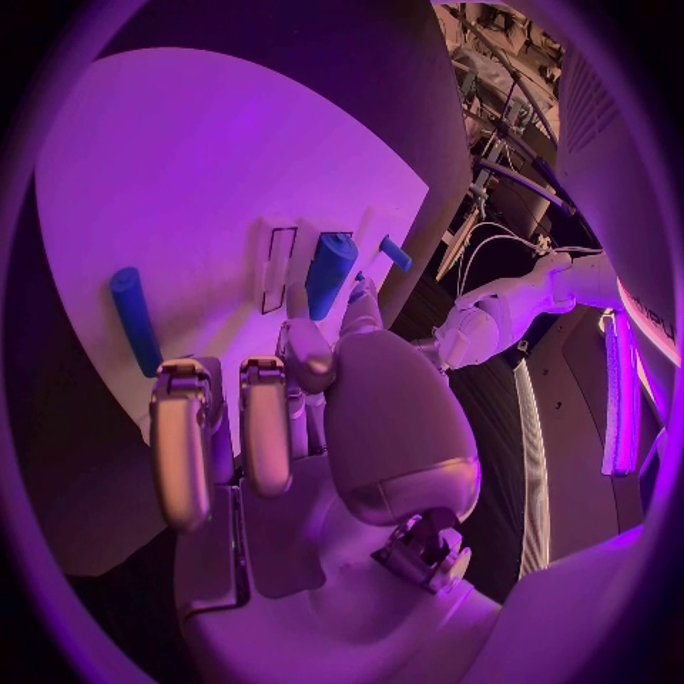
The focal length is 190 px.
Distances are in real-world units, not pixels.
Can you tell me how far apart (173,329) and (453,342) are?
1.201 ft

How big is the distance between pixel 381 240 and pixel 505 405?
2.306 m

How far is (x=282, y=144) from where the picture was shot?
8.3 centimetres

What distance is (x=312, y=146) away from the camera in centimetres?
9.6

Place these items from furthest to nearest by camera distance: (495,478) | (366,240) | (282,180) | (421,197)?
(495,478) → (421,197) → (366,240) → (282,180)

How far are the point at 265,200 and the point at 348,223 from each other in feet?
0.297

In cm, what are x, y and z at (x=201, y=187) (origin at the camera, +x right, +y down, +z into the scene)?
(-6.4, -5.8, 6.6)

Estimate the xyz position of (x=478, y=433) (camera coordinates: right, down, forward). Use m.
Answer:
(1.046, 0.551, 1.129)

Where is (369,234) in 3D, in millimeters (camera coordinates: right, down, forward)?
(38, -98, 205)

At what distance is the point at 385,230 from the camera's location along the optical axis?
22.6 cm

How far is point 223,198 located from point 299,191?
2.04 inches

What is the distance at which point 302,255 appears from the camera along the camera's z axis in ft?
0.428

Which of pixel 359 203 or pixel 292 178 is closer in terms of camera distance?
pixel 292 178

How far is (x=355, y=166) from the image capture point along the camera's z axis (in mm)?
130

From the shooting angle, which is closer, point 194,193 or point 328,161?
point 194,193

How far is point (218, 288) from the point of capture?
0.107 m

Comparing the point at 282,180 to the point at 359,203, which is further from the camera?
the point at 359,203

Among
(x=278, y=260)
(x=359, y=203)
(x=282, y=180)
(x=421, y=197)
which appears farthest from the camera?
(x=421, y=197)

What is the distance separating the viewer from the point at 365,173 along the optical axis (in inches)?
5.61

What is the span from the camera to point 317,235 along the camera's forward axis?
125mm

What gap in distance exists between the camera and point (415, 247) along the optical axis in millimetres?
401

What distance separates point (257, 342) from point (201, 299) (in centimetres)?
7.4

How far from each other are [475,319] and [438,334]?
0.082 m
